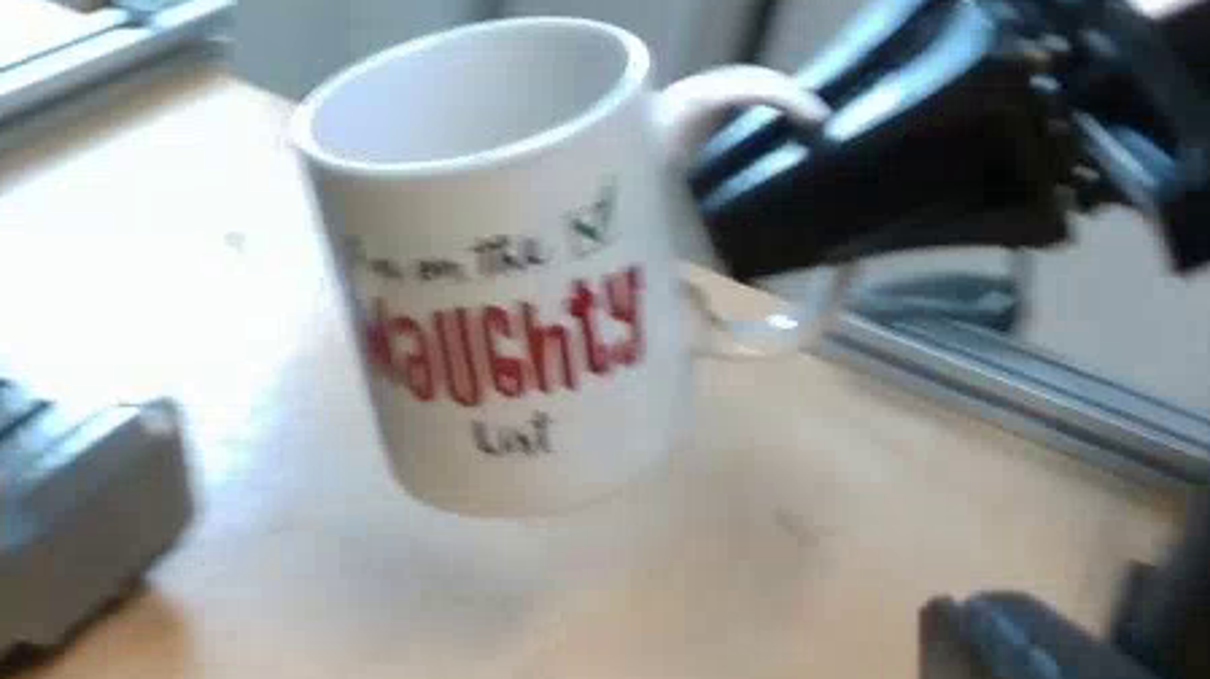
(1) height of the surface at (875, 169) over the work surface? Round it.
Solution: 0.18 meters
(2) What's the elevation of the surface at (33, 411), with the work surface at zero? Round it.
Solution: 0.06 meters
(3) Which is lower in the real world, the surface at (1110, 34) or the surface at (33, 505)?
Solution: The surface at (33, 505)
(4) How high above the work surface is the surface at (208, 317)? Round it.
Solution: 0.00 meters
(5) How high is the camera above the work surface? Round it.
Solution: 0.33 meters
